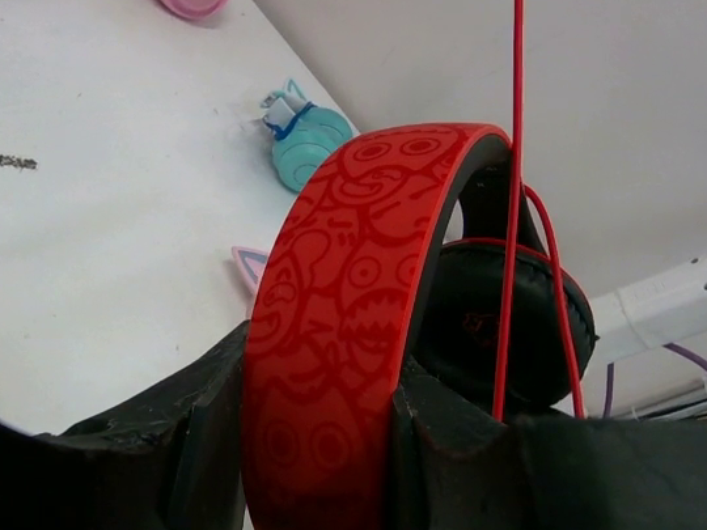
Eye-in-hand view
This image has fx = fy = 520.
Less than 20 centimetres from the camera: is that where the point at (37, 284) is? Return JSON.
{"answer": false}
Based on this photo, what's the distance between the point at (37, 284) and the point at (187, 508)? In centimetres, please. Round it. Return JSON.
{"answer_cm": 35}
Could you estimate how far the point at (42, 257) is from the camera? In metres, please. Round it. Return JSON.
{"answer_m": 0.37}
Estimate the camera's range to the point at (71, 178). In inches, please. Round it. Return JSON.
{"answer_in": 17}
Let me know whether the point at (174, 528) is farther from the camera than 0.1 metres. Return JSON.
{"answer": false}
